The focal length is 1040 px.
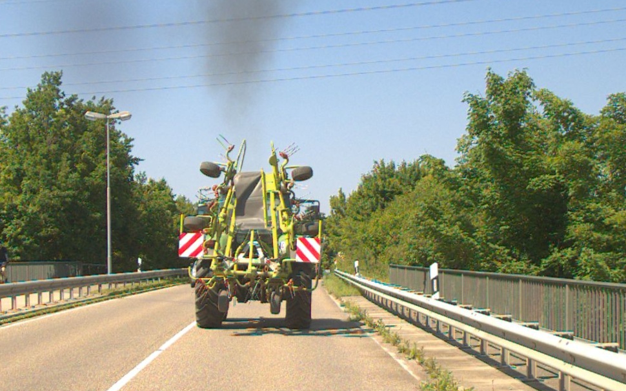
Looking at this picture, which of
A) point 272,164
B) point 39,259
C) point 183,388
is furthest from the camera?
point 39,259

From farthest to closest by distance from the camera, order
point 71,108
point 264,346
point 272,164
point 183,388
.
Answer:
point 71,108 > point 272,164 > point 264,346 > point 183,388

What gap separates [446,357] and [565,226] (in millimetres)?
12840

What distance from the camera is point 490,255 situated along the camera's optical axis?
25.7 metres

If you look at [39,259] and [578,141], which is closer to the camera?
[578,141]

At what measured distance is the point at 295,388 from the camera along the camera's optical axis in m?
11.8

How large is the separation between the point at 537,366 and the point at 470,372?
1.19 meters

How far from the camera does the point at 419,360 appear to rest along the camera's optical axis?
1462cm

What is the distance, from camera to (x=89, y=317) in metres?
24.6

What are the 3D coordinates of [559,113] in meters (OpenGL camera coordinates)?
(5.71, 1.81, -24.52)

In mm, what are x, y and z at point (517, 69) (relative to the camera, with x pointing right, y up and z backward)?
(5272, 3099, -27274)

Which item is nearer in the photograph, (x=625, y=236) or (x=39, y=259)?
(x=625, y=236)

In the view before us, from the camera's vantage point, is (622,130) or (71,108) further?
(71,108)

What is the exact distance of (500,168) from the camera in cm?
2432

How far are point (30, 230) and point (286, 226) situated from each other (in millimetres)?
30862

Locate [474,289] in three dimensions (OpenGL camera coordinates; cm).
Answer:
(310, -173, -2003)

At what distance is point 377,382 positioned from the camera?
1233 cm

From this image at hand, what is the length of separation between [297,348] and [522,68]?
13.2 meters

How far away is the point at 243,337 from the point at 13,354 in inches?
186

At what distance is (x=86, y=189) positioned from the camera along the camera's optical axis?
175 ft

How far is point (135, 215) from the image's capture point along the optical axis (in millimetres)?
76069

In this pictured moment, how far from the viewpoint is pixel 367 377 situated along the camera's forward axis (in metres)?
12.7

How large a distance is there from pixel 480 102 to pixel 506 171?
2.84 meters
